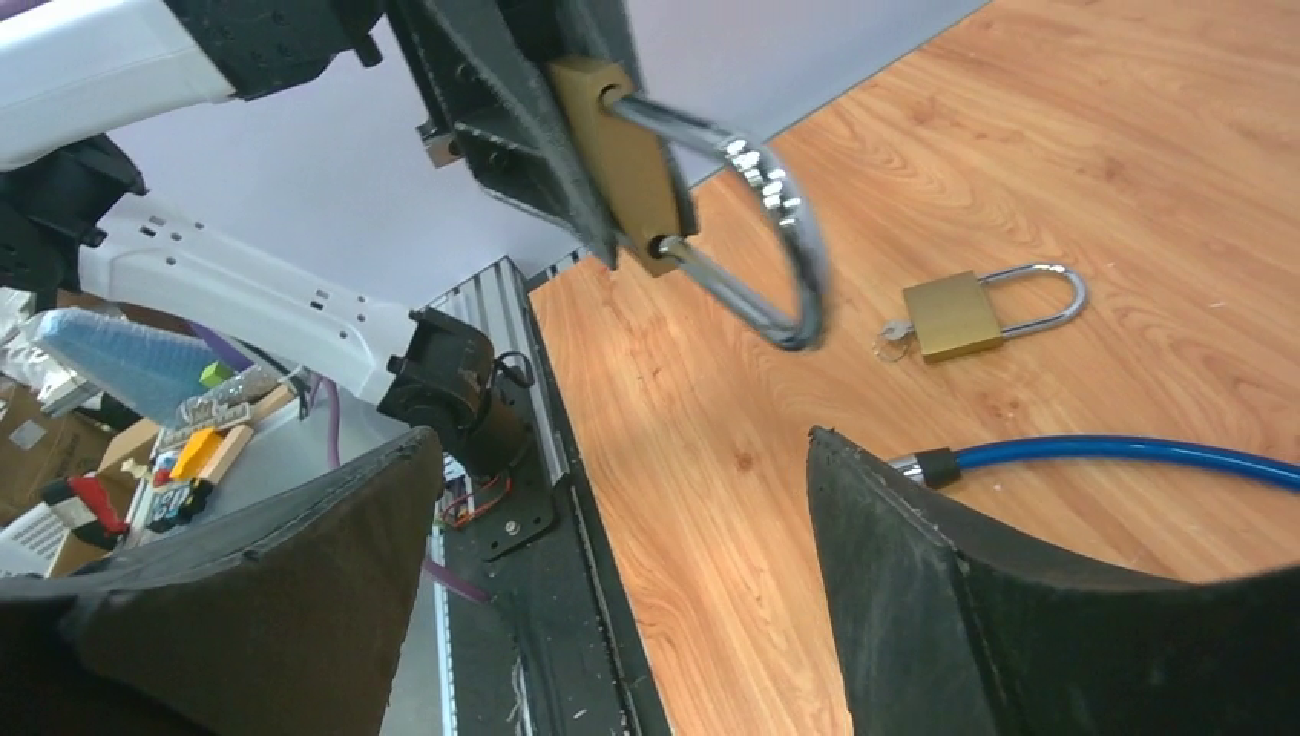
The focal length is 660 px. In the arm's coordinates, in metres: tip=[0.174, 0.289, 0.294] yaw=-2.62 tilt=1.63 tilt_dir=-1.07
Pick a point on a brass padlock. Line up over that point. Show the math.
Brass padlock: at (954, 325)
Going straight down, the gripper lands: below the picture
Error right in the picture ≈ 0.117 m
Error up in the picture ≈ 0.238 m
Picture right, in the arm's axes = (cos(yaw), sin(yaw)) = (cos(-2.62), sin(-2.62)) = (-0.867, -0.498)
Picture up, in the arm's axes = (-sin(yaw), cos(yaw)) = (0.498, -0.867)
Move = error right × picture right + error up × picture up = 0.117 × (-0.867, -0.498) + 0.238 × (0.498, -0.867) = (0.017, -0.265) m
New position = tip + move = (0.174, 0.289) + (0.017, -0.265) = (0.191, 0.024) m
Distance to move = √(0.017² + (-0.265)²) = 0.266 m
Lined up to begin with (within 0.02 m)? 0.266 ≥ 0.02, so no
